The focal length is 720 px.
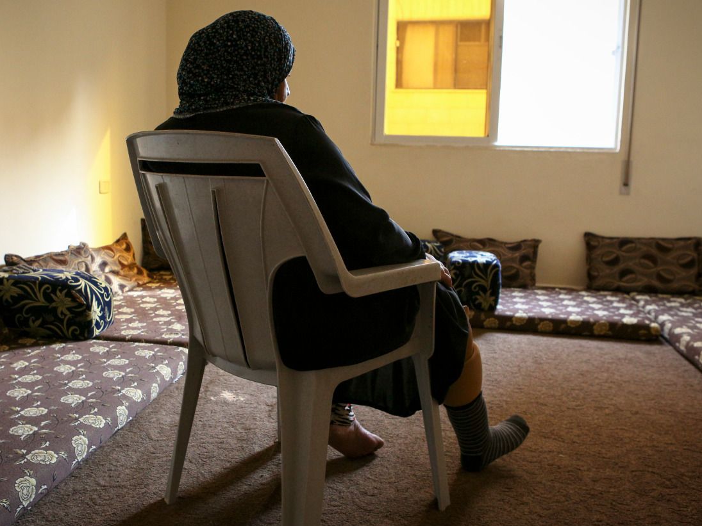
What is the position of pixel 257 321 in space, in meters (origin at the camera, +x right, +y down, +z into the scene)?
(-0.20, 0.12, 1.50)

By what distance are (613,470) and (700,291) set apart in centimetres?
259

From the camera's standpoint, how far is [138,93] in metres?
4.41

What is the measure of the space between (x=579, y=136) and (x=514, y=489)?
3179 millimetres

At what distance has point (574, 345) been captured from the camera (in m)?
3.52

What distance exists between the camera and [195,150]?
1.38m

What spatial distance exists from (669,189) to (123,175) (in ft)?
10.9

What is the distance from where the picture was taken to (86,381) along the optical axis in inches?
92.1

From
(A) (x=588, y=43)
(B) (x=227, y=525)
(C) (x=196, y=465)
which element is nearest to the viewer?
(B) (x=227, y=525)

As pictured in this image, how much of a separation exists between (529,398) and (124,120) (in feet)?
9.45

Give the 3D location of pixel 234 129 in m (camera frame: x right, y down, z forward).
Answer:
(-0.25, -0.28, 1.50)

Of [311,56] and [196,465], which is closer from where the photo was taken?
[196,465]

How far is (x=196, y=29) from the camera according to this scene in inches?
191

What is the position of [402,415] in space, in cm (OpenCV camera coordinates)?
(13, 39, 184)

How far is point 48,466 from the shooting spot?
1754 mm

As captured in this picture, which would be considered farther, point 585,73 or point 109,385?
point 585,73

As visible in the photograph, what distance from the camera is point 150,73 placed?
457 centimetres

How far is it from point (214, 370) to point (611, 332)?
199 centimetres

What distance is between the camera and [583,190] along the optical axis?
456 centimetres

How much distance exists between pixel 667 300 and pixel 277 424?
2.69 meters

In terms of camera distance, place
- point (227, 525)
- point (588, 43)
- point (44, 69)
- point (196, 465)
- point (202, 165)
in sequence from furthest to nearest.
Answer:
point (588, 43)
point (44, 69)
point (196, 465)
point (227, 525)
point (202, 165)

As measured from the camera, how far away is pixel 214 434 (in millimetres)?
2250

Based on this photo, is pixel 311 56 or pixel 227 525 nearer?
pixel 227 525
